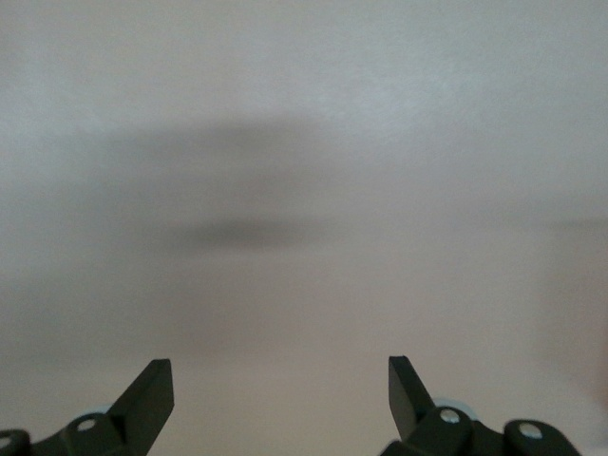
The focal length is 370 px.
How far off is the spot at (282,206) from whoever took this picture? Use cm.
41.5
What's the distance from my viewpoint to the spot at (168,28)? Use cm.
36.3
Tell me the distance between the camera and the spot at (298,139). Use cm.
39.3
